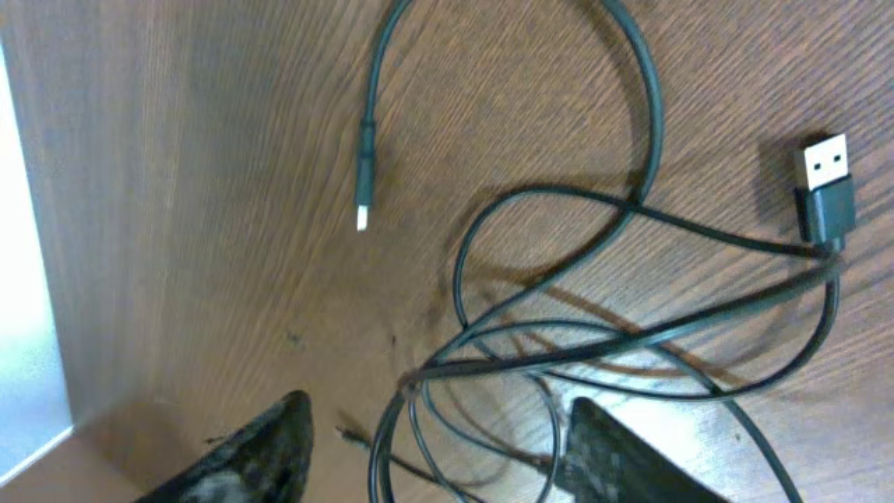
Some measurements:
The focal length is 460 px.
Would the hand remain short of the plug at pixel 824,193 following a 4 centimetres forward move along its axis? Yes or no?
Yes.
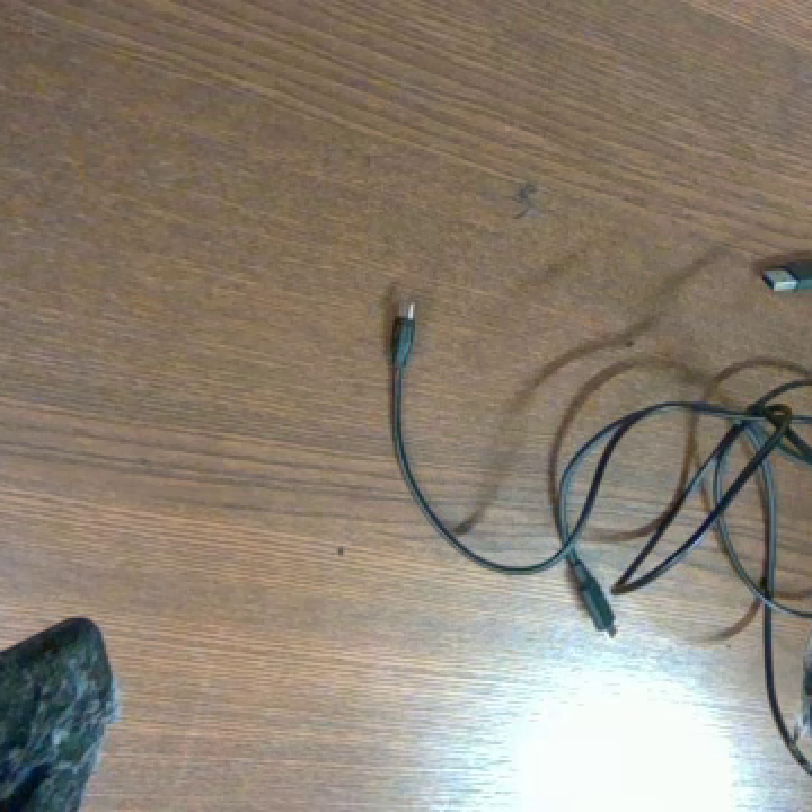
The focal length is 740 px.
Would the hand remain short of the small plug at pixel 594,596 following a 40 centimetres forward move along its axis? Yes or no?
No.
